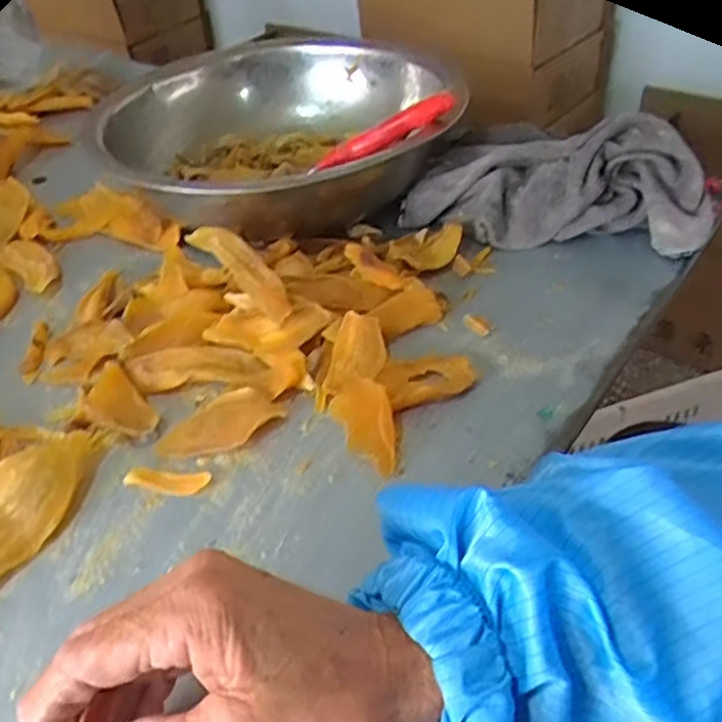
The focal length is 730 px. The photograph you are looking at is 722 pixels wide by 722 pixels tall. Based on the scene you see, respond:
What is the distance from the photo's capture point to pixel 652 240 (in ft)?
1.62

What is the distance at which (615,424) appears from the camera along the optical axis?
1.01 meters

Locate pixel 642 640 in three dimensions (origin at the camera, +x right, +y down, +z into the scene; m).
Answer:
(0.095, 0.094, 0.246)

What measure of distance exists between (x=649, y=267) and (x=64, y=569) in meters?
0.40

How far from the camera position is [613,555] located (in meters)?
0.27

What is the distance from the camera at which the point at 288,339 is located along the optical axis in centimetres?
43.3

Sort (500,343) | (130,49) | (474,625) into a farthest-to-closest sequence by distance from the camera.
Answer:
1. (130,49)
2. (500,343)
3. (474,625)

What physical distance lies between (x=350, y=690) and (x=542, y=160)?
40.0 centimetres

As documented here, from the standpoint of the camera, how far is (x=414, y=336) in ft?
1.49

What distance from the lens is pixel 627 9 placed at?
1.23 meters

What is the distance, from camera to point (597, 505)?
27.3 cm

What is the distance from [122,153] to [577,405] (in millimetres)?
422

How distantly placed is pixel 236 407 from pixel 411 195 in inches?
9.39

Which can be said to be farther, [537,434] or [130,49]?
[130,49]

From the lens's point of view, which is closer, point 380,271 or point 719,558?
point 719,558

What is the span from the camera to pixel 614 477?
272mm

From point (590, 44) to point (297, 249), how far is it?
100.8 centimetres

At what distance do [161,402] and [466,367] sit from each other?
0.18m

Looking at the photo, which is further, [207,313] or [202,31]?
[202,31]

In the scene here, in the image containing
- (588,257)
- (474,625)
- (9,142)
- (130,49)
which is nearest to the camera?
(474,625)

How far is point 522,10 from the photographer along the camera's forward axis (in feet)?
3.98

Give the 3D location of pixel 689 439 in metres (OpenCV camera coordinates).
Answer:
(0.144, 0.034, 0.321)

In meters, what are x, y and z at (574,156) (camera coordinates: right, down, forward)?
(0.146, -0.140, 0.503)
